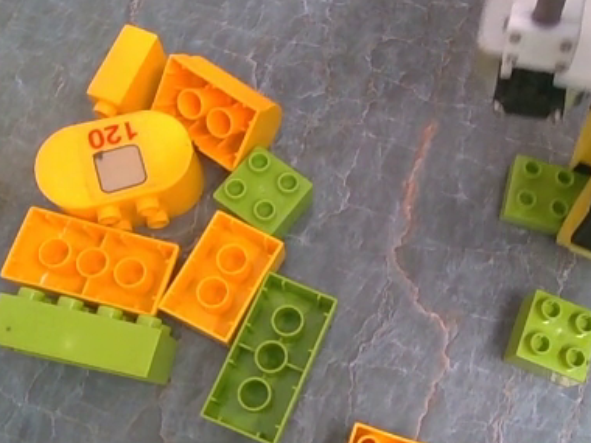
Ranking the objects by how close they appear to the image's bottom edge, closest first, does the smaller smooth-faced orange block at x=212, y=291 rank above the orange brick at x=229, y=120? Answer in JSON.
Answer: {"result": "yes"}
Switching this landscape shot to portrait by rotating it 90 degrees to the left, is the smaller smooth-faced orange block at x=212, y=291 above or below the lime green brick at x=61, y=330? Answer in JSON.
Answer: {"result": "above"}
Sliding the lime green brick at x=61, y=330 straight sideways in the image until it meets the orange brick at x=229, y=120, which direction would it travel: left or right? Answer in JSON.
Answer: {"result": "right"}
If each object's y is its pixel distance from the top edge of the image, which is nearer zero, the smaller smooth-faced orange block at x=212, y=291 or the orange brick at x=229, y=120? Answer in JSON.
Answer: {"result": "the orange brick"}
